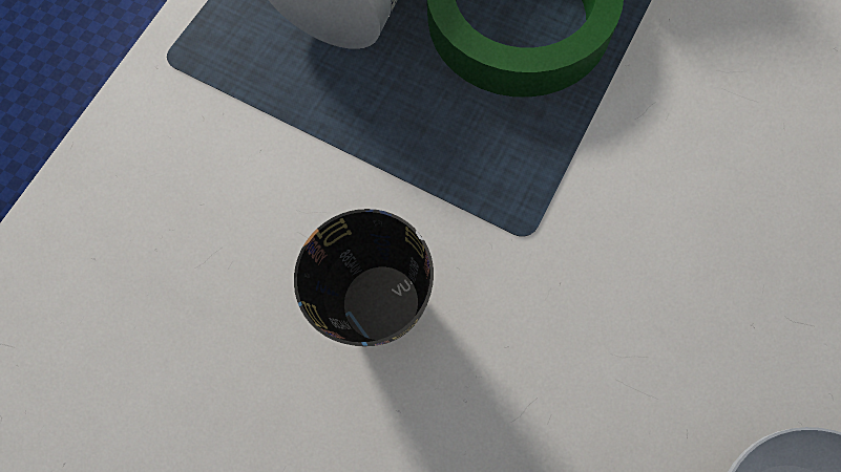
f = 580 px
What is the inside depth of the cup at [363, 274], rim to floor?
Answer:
5.8 cm.
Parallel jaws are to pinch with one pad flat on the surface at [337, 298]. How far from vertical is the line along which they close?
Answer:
81°.
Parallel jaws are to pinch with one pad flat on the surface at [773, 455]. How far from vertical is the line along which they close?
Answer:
42°.
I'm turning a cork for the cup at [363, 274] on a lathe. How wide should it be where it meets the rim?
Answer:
5.1 cm.
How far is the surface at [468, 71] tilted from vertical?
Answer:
0°.
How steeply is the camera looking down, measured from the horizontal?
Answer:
73°.
